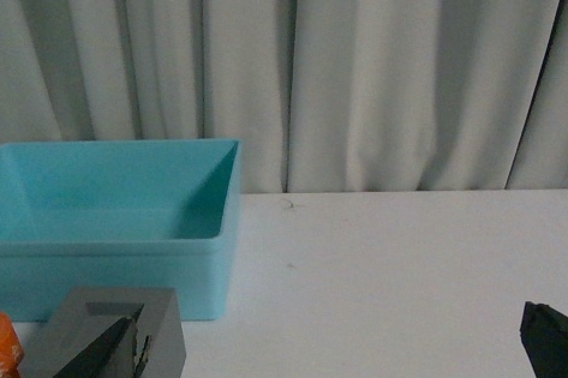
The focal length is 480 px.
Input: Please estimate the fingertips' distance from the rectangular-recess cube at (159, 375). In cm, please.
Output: The gap between the jaw tips and the rectangular-recess cube at (159, 375) is about 28.9cm.
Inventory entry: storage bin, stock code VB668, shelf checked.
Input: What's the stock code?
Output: VB668
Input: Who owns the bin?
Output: The photo can't tell me who owns it.
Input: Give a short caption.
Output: Tabletop scene before a pale curtain
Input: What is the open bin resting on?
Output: The open bin is resting on a white table.
